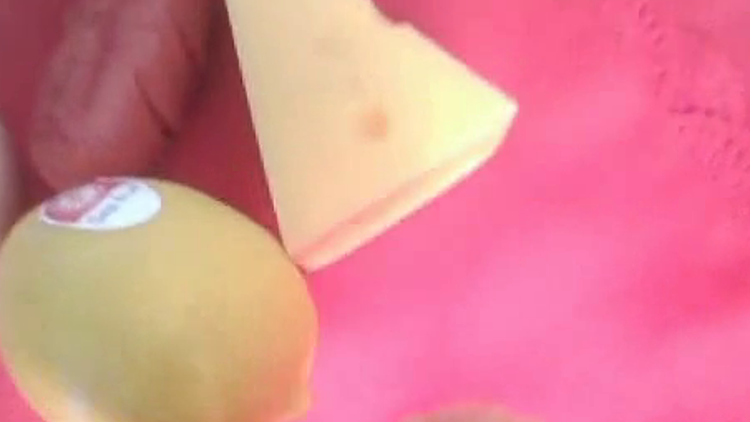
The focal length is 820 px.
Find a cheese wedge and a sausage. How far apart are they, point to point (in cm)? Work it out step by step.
Cheese wedge: at (374, 120), depth ~ 15.2 cm
Sausage: at (126, 65), depth ~ 16.3 cm
Gap across the image ~ 5.1 cm
Depth gap = 16.3 - 15.2 = 1.1 cm
Distance = sqrt(gap across the image**2 + depth gap**2) = sqrt(5.1**2 + 1.1**2) = 5.2 cm
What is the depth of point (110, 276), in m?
0.136
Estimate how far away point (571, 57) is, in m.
0.175
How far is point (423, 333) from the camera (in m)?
0.179
